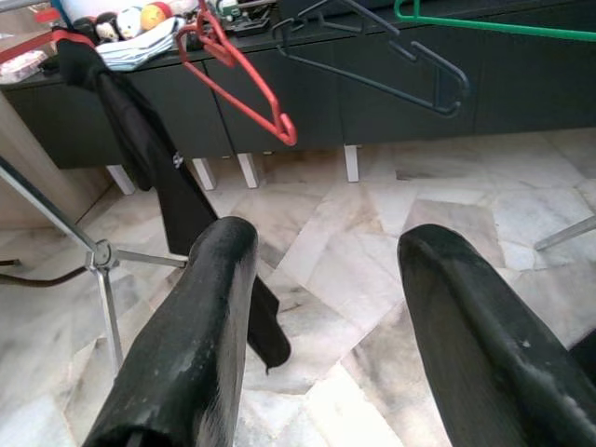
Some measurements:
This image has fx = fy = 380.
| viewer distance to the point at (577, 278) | 93.7 centimeters |
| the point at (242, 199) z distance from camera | 146.1 centimeters |
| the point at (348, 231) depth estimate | 121.9 centimeters |
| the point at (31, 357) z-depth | 109.2 centimeters |
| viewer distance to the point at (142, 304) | 116.1 centimeters |
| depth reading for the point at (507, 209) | 115.5 centimeters |
